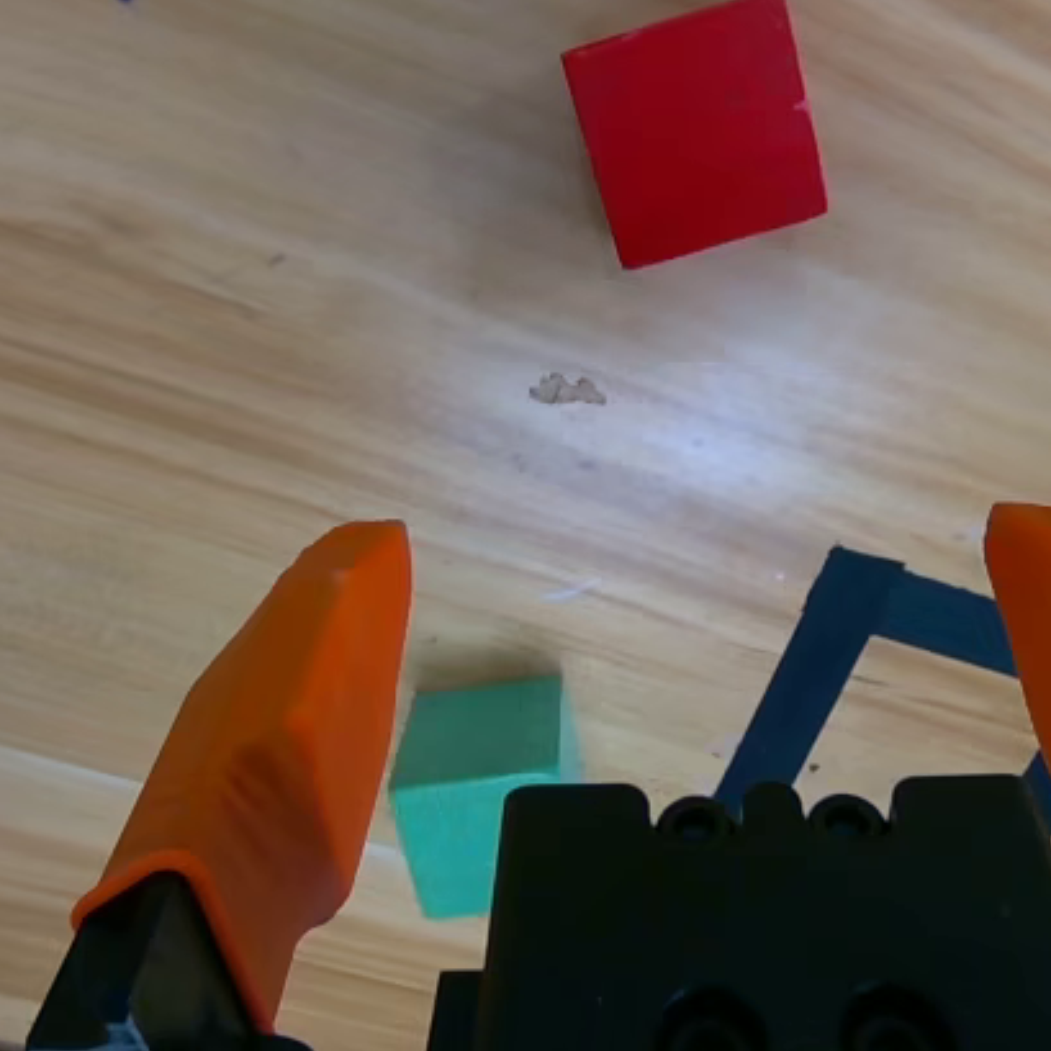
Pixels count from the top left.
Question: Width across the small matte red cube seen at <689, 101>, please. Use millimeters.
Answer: About 39 millimeters.

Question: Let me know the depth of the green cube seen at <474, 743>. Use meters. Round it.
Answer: About 0.24 meters.

